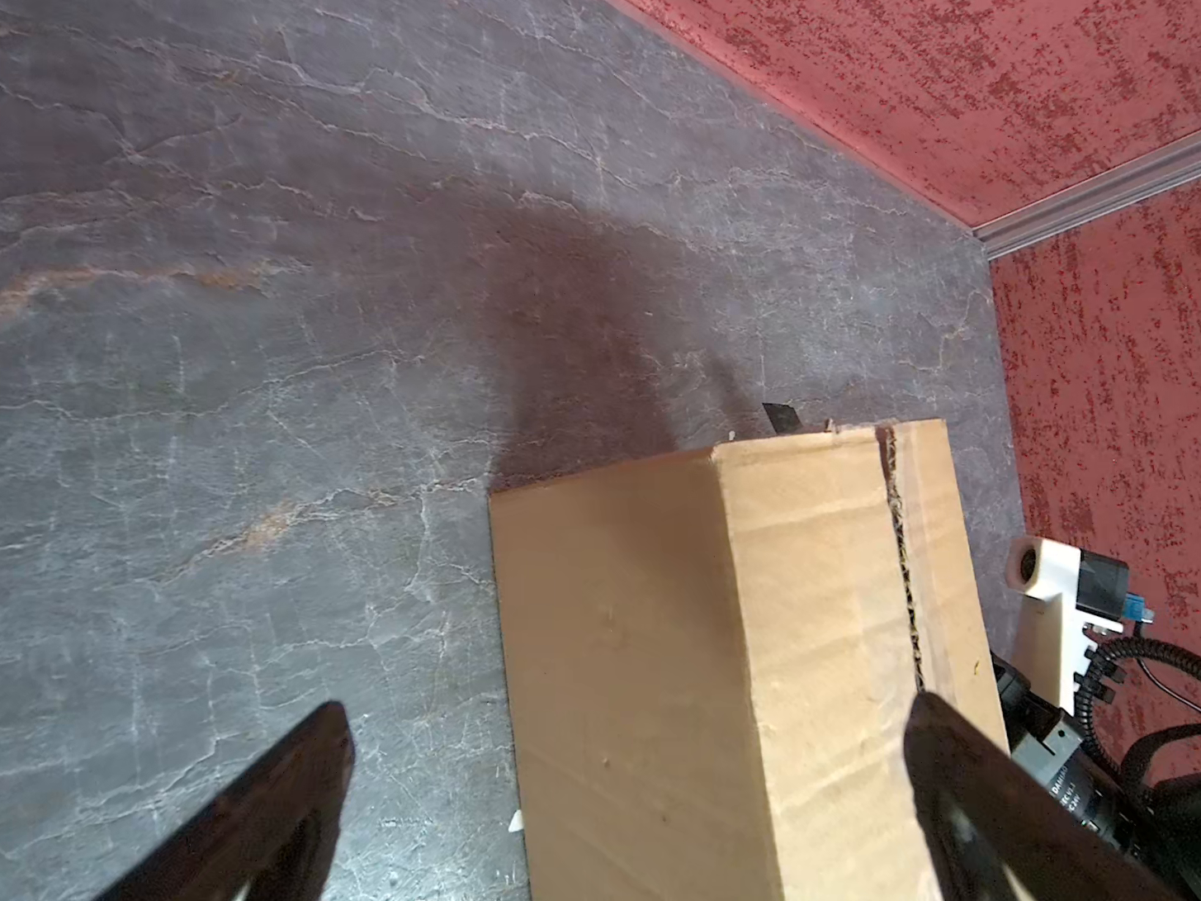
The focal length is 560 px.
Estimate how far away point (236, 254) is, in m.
0.239
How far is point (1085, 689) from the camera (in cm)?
29.6
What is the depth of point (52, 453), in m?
0.196
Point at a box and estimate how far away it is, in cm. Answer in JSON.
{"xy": [736, 594], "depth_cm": 14.8}
